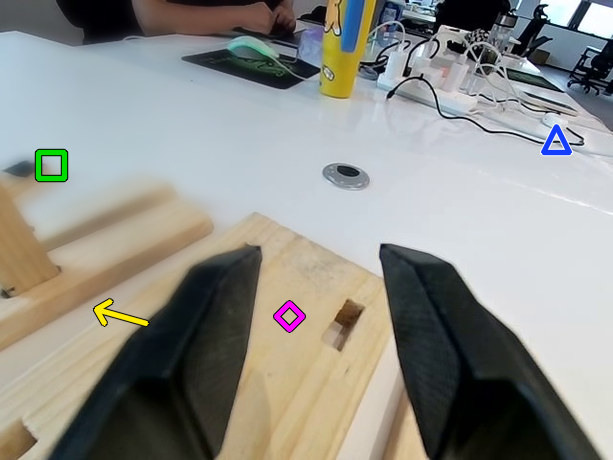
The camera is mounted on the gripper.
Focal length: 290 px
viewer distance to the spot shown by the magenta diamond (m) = 0.154
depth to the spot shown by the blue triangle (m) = 0.491
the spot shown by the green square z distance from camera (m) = 0.250
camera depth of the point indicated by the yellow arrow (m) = 0.161
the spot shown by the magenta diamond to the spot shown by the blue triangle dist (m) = 0.586
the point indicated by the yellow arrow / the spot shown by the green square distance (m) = 0.173
